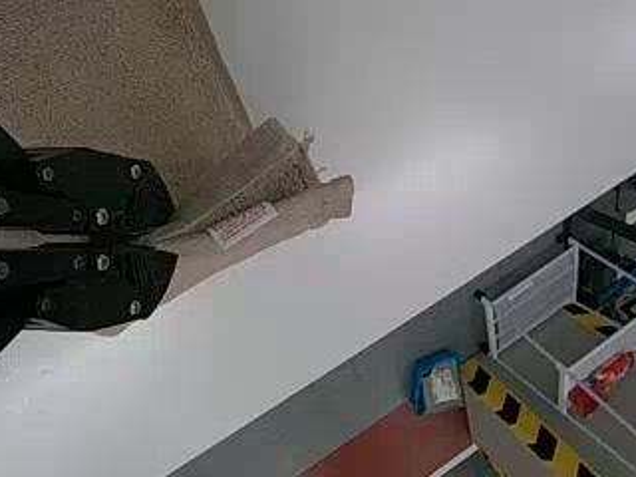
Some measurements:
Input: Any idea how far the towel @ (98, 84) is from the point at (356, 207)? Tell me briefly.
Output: Best guess: 0.23 metres.
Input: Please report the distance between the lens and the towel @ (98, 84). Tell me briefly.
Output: Maybe 0.26 metres.
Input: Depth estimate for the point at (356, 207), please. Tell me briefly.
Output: Maybe 0.40 metres.
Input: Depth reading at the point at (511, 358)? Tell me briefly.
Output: Somewhere near 2.09 metres.
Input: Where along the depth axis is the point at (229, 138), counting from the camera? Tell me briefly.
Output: Looks like 0.31 metres.
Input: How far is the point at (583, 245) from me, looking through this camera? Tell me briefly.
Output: Depth: 2.13 metres.
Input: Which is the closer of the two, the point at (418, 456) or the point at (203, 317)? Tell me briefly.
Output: The point at (203, 317) is closer to the camera.
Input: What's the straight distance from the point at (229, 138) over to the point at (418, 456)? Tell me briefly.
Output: That's roughly 2.56 metres.
